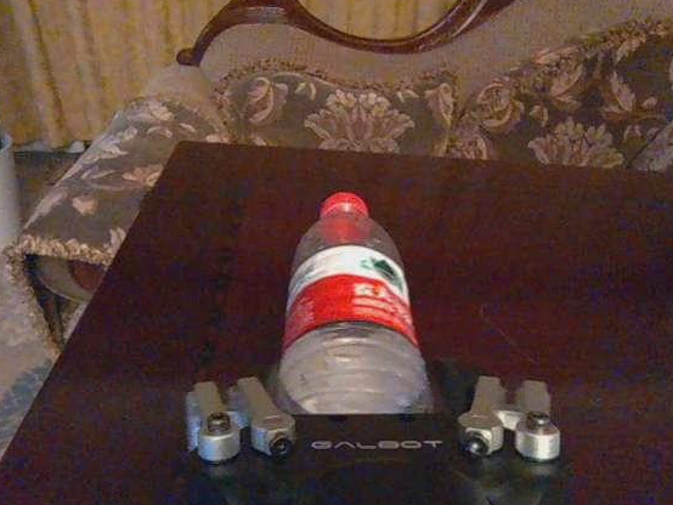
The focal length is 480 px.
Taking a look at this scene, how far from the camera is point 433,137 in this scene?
56.36 inches

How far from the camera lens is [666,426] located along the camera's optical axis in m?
0.248

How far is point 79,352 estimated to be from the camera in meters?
0.264

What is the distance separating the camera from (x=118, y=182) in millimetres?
844

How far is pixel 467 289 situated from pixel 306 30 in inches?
54.32

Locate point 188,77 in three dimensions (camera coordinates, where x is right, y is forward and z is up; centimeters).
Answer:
(-44.4, 144.2, 52.8)

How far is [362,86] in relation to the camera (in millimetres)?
1410

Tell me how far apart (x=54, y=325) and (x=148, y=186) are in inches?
14.10

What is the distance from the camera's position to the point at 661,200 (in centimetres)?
46.2

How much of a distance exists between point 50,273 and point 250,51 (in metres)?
0.937

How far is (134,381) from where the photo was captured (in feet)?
0.816

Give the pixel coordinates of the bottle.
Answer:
[348, 315]

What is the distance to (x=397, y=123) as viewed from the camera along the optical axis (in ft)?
4.582

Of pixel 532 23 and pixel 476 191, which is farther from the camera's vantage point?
pixel 532 23

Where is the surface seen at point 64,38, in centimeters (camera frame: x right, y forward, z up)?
(-109.0, 191.9, 86.1)

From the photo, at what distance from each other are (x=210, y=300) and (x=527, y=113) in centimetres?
133.0

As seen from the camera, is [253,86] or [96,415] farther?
[253,86]

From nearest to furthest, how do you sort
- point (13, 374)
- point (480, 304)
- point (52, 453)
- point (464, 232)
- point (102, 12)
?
point (52, 453) → point (480, 304) → point (464, 232) → point (13, 374) → point (102, 12)
